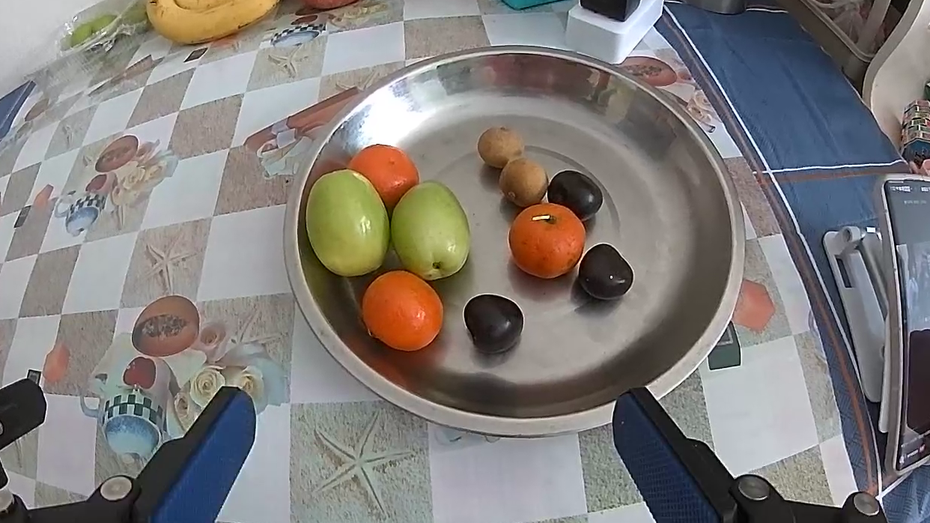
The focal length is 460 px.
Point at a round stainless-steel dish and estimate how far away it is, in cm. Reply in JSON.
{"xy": [672, 207], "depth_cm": 23.1}
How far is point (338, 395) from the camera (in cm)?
21.0
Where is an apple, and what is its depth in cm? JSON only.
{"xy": [430, 227], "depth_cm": 20.9}
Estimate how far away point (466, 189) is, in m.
0.260
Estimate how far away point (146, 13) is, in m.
0.385
